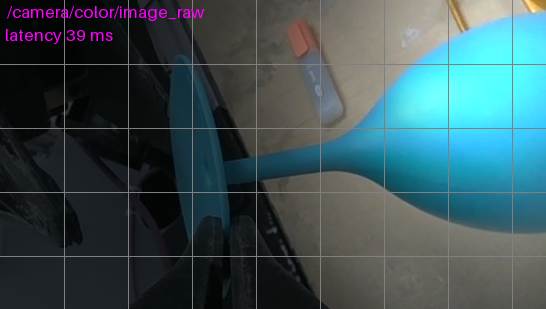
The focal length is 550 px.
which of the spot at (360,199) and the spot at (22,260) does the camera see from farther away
spot at (22,260)

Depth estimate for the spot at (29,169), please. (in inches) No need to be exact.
6

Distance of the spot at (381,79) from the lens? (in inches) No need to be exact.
18

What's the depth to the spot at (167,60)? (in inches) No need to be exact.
27

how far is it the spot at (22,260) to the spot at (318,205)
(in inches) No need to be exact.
20

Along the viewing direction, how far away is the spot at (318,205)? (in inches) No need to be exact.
18

